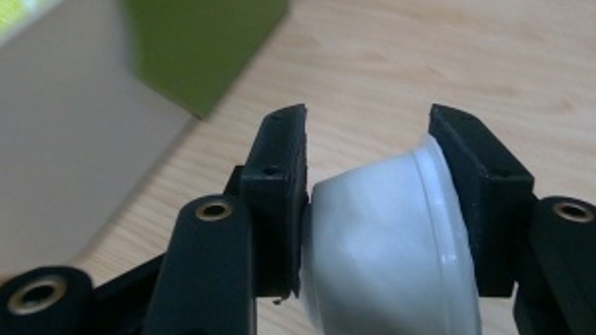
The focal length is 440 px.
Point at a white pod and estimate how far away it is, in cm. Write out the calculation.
Pixel: (387, 268)
Opposite edges: (302, 270), (468, 246)
Size in pixels = √((468 − 302)² + (270 − 246)²) = 168 px
Physical size ≈ 3.2 cm
Depth = focal length × physical size ÷ size in pixels = 440 × 3.2 ÷ 168 = 8.4 cm
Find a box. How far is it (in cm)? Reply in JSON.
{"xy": [40, 130], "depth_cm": 16.5}
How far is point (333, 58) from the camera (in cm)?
29.4
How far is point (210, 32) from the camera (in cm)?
24.0
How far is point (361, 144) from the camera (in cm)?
24.6
